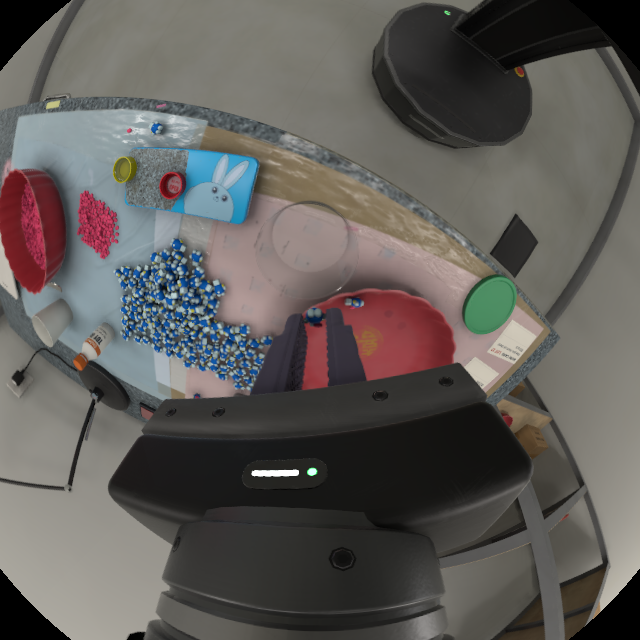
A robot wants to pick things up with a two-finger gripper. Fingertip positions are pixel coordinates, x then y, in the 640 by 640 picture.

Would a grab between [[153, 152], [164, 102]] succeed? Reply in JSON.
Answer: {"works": false, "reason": "blocked"}

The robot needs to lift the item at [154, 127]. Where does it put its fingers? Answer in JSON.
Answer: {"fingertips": [[149, 137], [166, 118]]}

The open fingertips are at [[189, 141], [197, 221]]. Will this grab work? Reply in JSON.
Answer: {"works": true}

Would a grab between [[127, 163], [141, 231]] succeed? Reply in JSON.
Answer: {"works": false, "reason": "finger_hits_object"}

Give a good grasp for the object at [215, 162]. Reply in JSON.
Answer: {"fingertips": [[176, 219], [188, 139]]}

